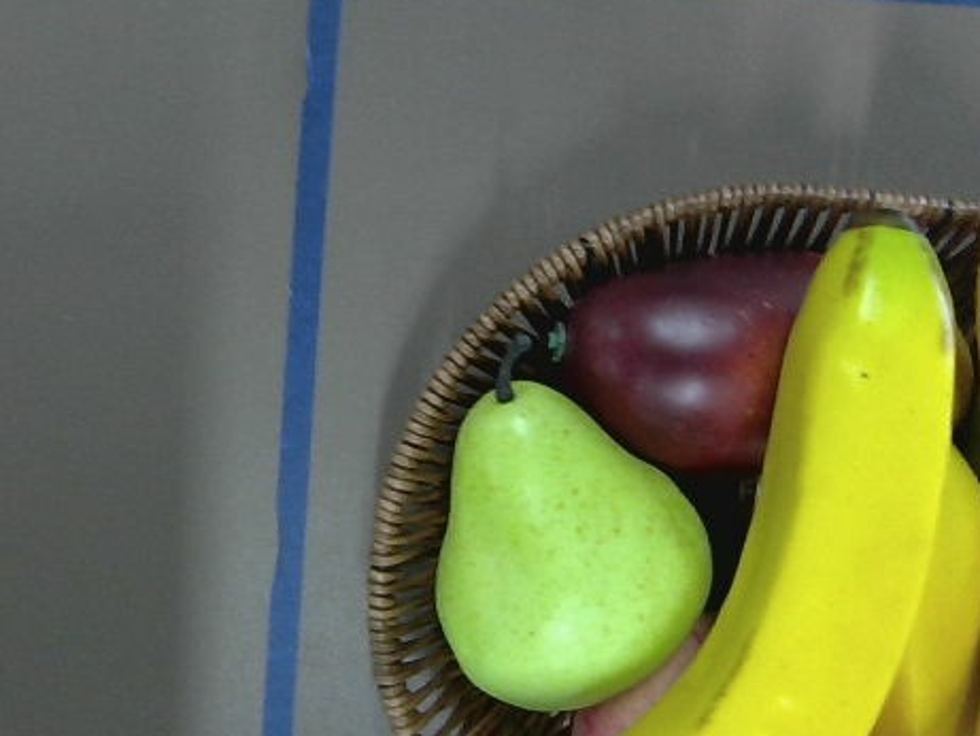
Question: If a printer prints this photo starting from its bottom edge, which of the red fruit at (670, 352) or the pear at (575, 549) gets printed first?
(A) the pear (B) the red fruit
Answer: (A) the pear

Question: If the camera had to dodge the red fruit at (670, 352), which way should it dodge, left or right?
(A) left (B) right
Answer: (A) left

